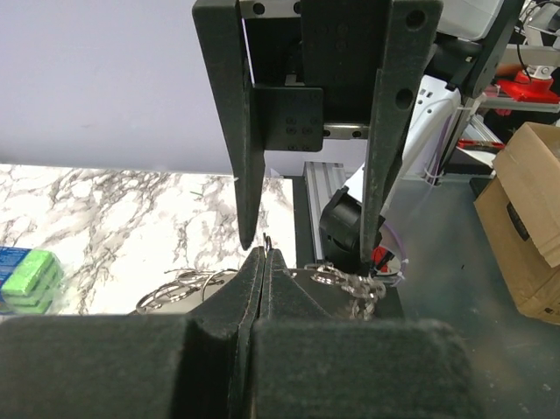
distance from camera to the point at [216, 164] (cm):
80.4
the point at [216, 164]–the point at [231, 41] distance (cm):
65.9
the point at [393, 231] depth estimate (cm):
66.1
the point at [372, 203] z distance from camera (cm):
16.9
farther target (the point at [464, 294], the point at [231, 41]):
point at [464, 294]
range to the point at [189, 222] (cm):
64.8
